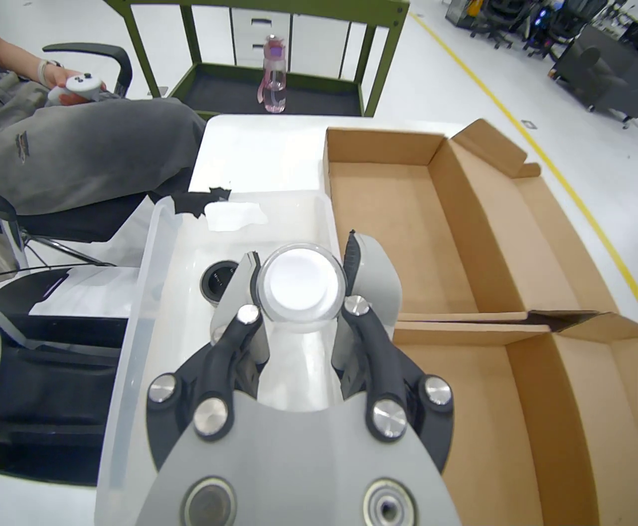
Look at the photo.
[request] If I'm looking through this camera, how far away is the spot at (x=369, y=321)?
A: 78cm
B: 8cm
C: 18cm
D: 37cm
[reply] B
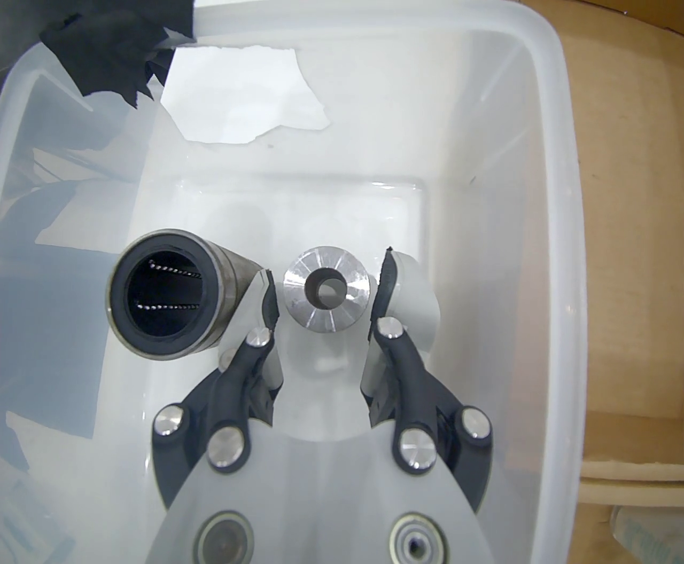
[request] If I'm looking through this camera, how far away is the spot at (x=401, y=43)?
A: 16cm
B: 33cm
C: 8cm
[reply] C
